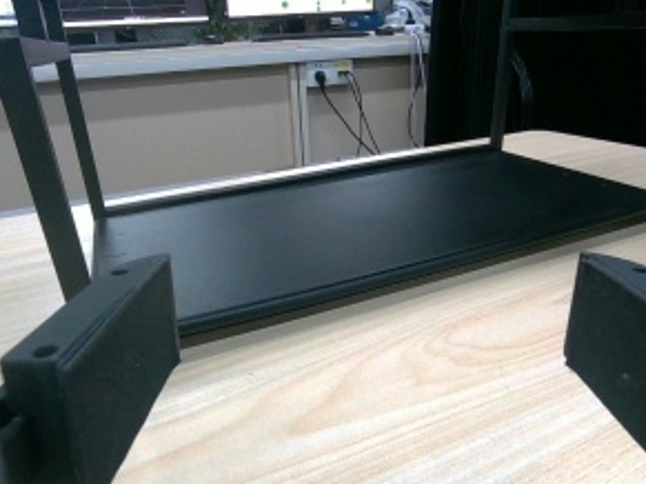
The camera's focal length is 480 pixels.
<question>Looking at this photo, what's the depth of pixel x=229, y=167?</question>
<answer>1.5 m</answer>
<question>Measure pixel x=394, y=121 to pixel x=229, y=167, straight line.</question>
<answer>0.6 m</answer>
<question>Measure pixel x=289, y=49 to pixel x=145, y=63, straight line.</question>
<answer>0.4 m</answer>
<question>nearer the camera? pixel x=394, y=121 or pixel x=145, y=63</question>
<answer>Pixel x=145, y=63</answer>
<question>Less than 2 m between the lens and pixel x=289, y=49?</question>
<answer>Yes</answer>
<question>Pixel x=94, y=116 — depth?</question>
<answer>1.3 m</answer>
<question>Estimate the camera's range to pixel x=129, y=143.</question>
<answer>1.4 m</answer>
